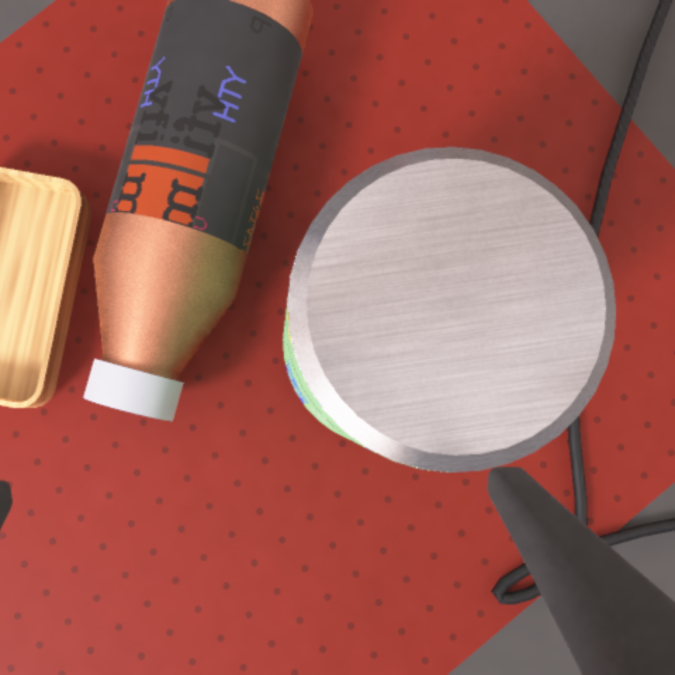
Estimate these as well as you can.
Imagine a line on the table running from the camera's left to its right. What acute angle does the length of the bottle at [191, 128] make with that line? 75 degrees
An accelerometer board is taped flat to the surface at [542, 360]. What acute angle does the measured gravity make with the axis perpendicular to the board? 0 degrees
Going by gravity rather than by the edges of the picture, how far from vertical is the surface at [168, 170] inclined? 81 degrees
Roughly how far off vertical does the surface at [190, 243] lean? 69 degrees
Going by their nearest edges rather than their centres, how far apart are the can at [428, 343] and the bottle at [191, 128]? 1.8 centimeters
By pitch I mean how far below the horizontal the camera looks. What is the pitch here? 83 degrees
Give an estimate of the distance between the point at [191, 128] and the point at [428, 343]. 11.1 centimeters
